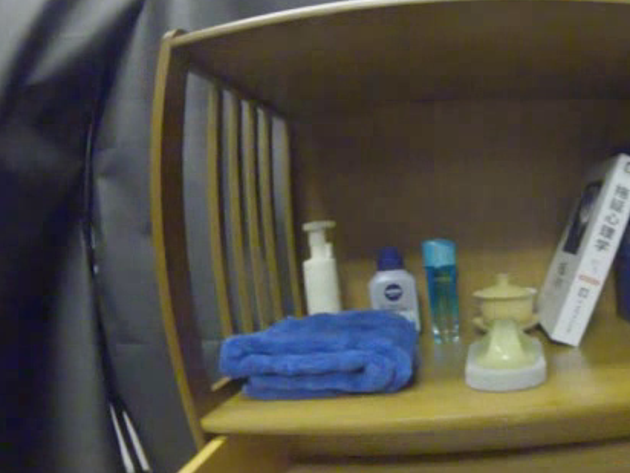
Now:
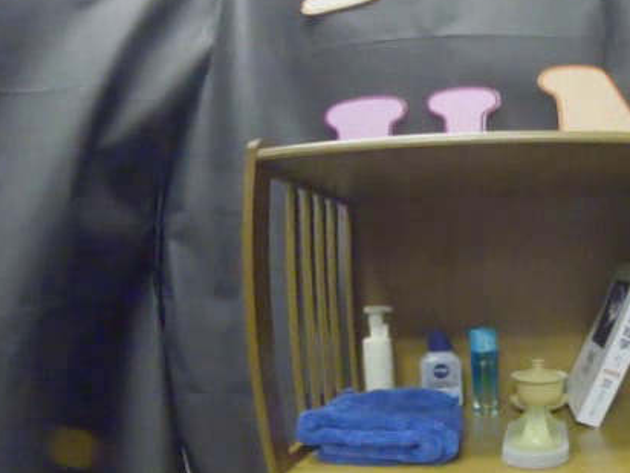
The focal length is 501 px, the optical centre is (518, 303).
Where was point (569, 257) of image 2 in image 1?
[531, 167]
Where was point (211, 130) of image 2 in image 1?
[144, 62]
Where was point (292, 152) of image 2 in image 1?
[213, 33]
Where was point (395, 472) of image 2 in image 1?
[338, 404]
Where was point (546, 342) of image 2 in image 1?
[512, 257]
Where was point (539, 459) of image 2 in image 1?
[509, 379]
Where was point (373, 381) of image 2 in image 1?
[316, 307]
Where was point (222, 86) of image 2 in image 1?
[157, 19]
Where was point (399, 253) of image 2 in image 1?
[345, 172]
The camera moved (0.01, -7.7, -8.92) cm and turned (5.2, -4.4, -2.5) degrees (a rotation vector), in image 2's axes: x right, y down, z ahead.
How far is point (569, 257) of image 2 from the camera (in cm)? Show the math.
In image 1: (531, 167)
Lens distortion: too large to triangulate
Depth by eye ≈ 81.9 cm
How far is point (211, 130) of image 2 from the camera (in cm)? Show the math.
In image 1: (144, 62)
Lens distortion: too large to triangulate
Depth by eye ≈ 77.5 cm
